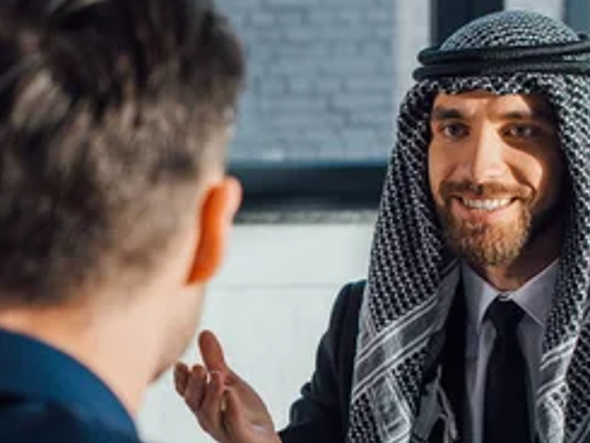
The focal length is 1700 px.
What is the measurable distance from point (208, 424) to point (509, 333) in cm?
41

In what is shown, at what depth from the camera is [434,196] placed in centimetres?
226

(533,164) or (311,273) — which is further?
(311,273)

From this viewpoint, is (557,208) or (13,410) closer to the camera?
(13,410)

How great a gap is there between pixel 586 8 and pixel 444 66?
2806mm

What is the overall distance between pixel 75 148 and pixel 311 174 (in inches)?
147

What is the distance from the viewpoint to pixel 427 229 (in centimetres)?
227

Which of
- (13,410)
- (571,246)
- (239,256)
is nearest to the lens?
(13,410)

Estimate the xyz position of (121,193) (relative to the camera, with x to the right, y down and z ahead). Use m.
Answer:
(-0.08, -0.01, 0.81)

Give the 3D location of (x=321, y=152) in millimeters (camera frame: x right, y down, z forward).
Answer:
(78, -203, 5101)

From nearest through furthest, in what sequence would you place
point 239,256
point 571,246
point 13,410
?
point 13,410
point 571,246
point 239,256

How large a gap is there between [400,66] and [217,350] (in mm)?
3286

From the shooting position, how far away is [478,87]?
2168mm

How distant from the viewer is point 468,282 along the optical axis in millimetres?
2253

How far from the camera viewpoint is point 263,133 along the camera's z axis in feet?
18.0

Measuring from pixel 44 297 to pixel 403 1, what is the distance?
4.48 meters

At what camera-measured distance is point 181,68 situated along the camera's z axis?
2.69ft

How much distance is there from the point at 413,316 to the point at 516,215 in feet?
0.63

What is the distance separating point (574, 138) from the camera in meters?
2.12

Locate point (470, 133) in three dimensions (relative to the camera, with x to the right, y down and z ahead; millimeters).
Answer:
(223, -111, 2198)

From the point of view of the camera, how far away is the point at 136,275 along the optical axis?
2.72ft

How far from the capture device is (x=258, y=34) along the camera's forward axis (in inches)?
214
